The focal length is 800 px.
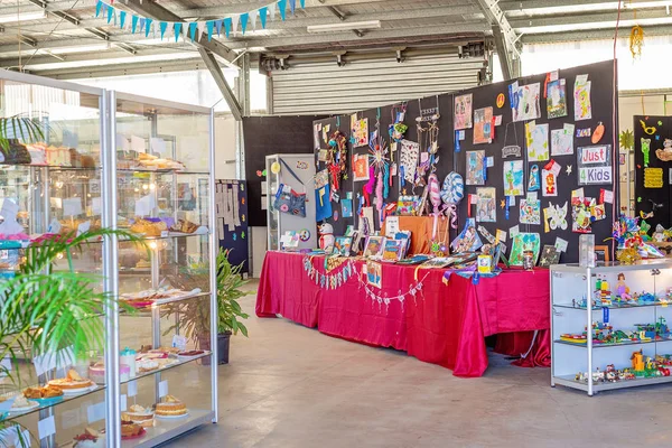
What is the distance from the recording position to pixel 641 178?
10227 mm

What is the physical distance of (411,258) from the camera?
7.90m

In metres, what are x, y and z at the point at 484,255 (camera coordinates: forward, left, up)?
(6.63, -1.23, -0.27)

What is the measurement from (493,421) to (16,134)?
342 cm

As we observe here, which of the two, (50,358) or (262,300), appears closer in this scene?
(50,358)

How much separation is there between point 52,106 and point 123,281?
1.12 meters

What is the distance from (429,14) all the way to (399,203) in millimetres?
4598

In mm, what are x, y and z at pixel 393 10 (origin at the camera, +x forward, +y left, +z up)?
(12195, -882, 3263)

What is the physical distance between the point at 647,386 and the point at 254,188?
1023 cm

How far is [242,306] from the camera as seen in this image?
38.4 feet

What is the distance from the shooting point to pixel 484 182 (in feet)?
24.9

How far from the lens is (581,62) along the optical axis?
43.8 ft

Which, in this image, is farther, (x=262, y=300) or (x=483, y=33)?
(x=483, y=33)

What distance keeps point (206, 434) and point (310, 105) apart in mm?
10421

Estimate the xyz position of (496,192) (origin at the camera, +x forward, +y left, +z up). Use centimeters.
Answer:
(745, -150, 30)

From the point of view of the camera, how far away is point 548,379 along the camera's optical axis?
21.2 ft

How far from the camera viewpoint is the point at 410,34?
13289 mm

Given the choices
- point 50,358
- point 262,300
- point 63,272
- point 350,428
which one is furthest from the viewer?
point 262,300

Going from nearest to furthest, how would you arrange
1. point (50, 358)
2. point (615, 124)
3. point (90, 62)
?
point (50, 358), point (615, 124), point (90, 62)

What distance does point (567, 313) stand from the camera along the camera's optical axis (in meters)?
6.22

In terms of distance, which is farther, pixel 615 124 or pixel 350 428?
pixel 615 124

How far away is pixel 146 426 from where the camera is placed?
4906 mm

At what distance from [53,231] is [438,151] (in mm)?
4706
